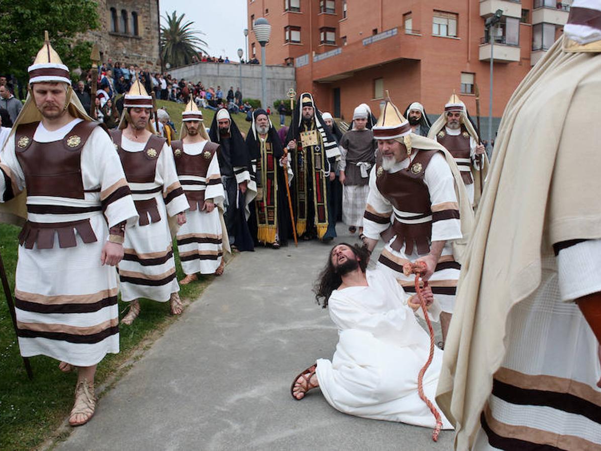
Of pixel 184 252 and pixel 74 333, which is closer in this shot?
pixel 74 333

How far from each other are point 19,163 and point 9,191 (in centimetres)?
22

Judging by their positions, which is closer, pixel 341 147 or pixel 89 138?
pixel 89 138

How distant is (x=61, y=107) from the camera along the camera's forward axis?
358 cm

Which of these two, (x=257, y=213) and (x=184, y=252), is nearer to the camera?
(x=184, y=252)

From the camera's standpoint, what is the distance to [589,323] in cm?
147

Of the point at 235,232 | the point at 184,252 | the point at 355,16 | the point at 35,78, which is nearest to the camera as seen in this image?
the point at 35,78

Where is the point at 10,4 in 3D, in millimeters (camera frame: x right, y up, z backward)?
(-8797, 6707, -16480)

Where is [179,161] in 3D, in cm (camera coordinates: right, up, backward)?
(-161, 85, -714)

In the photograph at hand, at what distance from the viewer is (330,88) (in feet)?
132

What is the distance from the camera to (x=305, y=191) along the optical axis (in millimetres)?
9933

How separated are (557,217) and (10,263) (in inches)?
285

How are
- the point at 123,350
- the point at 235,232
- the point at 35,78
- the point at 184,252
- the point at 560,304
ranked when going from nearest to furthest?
the point at 560,304
the point at 35,78
the point at 123,350
the point at 184,252
the point at 235,232

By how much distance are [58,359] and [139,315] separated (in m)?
2.05

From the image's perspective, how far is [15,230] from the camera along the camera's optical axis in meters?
9.30

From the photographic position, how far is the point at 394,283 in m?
4.07

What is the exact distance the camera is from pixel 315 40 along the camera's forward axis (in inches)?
1723

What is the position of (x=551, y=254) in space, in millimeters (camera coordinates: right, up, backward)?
(802, -92, -1673)

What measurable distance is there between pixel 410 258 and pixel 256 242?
18.6 ft

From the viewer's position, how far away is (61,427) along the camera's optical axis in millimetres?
3489

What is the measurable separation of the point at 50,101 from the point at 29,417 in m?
2.07

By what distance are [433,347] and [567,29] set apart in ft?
7.31

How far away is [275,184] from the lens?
9.44 meters
